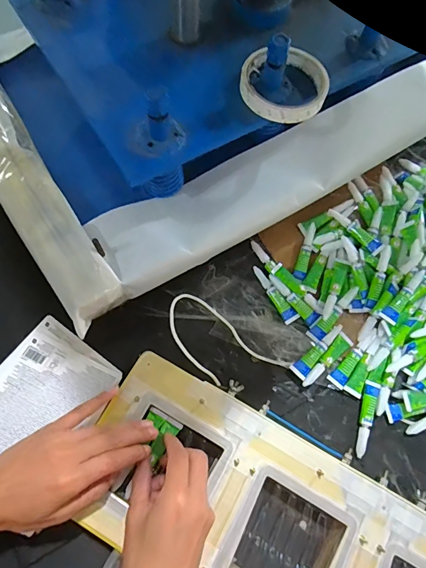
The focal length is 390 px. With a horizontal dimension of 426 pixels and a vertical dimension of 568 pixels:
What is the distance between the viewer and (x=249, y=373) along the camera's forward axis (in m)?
0.452

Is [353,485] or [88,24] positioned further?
[88,24]

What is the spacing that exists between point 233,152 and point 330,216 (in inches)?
6.19

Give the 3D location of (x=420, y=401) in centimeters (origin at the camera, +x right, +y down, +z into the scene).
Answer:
(23.0, 13.1, 43.1)

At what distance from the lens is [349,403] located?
1.455ft

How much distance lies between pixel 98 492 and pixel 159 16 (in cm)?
49.5

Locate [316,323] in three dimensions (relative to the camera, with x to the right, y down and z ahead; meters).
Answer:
(0.123, 0.047, 0.464)

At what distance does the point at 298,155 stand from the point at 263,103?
3.23 inches

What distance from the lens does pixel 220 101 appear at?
0.406 meters

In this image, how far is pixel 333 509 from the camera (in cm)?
37.5

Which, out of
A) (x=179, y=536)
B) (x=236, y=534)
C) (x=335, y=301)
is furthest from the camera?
(x=335, y=301)

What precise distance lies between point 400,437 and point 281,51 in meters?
0.423

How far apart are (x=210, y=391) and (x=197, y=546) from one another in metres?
0.137

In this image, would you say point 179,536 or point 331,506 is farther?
point 331,506

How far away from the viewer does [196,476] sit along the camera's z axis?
335 millimetres

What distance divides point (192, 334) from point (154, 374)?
0.074m

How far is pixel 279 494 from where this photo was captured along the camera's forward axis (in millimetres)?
389

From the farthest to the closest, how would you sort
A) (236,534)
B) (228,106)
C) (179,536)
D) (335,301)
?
(335,301)
(228,106)
(236,534)
(179,536)

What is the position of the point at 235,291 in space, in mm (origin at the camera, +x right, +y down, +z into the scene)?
(29, 9, 487)

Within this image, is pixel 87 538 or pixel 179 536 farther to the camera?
pixel 87 538

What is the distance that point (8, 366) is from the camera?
427 mm

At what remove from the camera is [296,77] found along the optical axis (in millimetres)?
415

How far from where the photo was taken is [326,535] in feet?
1.220
